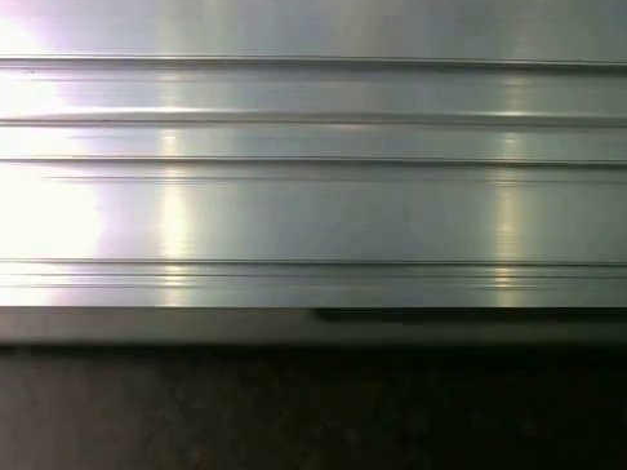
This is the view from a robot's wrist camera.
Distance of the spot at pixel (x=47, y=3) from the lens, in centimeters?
Somewhere near 20.8 centimeters.
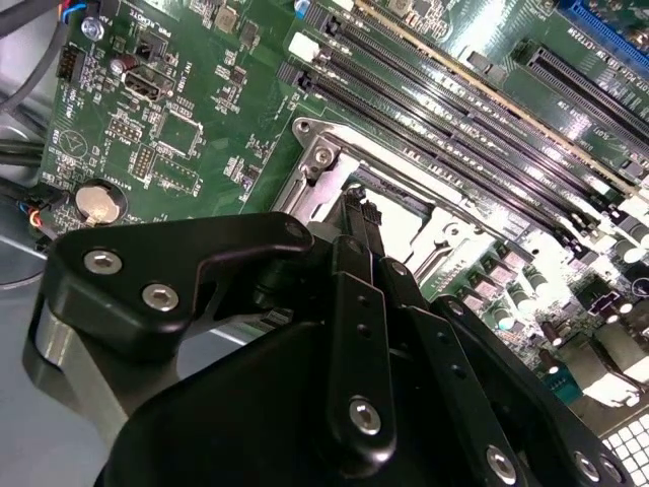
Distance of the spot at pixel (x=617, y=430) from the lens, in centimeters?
Somewhere near 20.4 centimeters.
